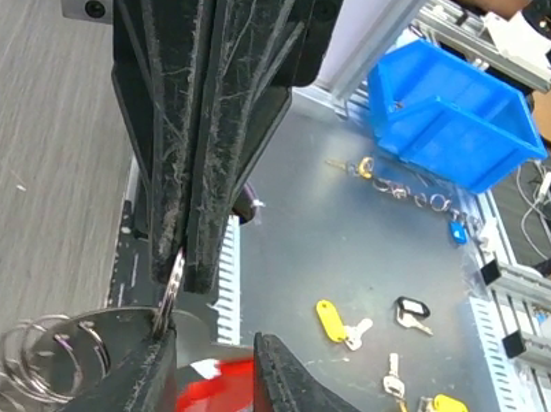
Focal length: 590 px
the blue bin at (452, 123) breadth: 0.263 m
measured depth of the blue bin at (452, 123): 0.822 m
